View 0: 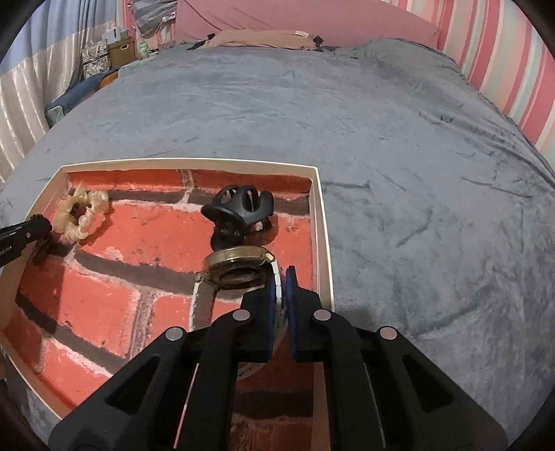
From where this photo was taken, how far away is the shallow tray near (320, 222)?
14.8 cm.
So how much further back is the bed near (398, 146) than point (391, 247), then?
11.7 cm.
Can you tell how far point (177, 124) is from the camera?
28.3 cm.
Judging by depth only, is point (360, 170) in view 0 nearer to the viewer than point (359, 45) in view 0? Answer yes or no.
Yes.
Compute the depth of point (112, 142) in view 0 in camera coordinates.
25.8 cm.
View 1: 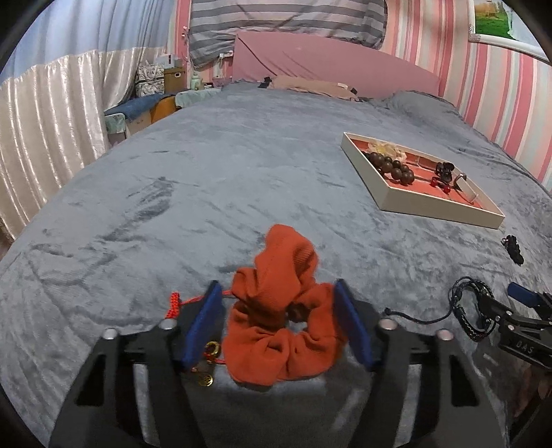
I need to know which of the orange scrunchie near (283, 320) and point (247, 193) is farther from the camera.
Point (247, 193).
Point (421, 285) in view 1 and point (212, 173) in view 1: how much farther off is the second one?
11.7 cm.
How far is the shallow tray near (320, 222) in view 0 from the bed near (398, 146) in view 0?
25.2 cm.
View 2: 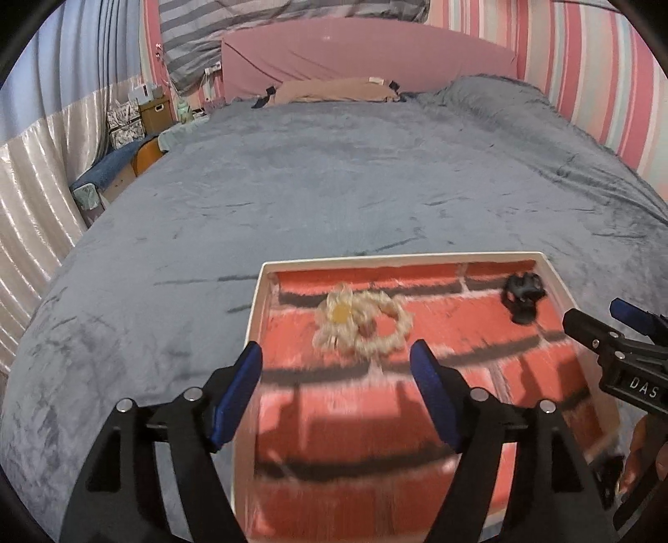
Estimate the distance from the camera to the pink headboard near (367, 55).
112.1 cm.
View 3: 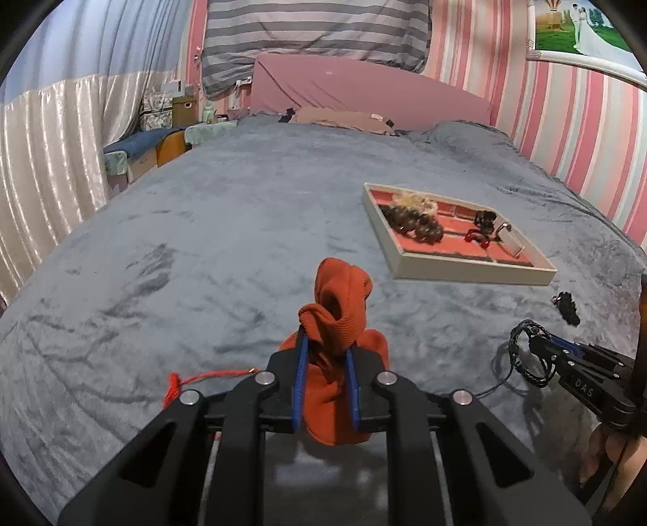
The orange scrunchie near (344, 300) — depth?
10.2 cm.
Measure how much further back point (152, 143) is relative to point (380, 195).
78.5 cm.
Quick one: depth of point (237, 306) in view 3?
22.4 cm.
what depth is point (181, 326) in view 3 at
19.3 cm.
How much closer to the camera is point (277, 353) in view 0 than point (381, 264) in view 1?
6.7 cm.
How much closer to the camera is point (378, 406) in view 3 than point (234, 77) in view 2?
112.9 cm.
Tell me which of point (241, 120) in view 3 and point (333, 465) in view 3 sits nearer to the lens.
Point (333, 465) in view 3.
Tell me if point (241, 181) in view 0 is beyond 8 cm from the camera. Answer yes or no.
Yes.
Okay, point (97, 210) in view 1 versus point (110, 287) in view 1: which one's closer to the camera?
Point (110, 287) in view 1.
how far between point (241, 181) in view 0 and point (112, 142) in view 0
26.5 cm.
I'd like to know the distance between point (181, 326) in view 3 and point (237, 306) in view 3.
5.8 cm.
